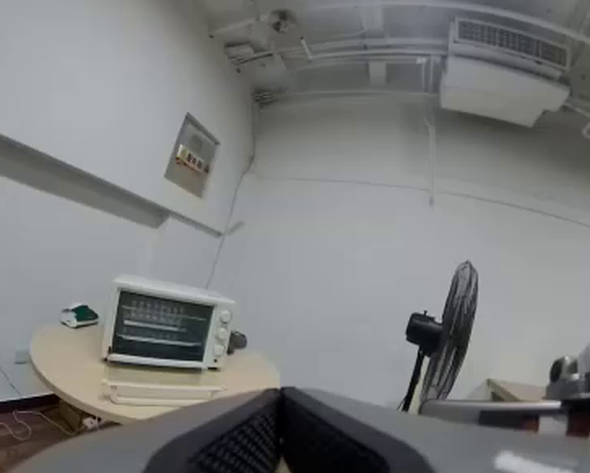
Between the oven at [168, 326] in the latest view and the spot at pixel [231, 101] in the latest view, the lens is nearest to the oven at [168, 326] in the latest view.
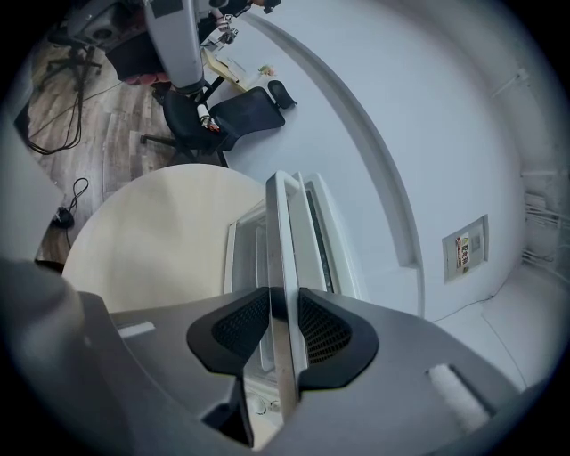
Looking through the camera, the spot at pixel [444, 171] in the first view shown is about 198cm away.
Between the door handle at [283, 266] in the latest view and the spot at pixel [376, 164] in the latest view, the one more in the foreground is the door handle at [283, 266] in the latest view.
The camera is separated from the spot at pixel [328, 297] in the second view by 9cm.
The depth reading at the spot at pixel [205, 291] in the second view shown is 24cm.
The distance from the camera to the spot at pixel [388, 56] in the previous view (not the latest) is 185cm.
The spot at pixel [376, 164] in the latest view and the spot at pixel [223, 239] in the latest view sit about 112cm from each other.
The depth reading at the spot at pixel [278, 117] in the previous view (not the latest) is 260cm.
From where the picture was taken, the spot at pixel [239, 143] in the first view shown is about 241cm away.
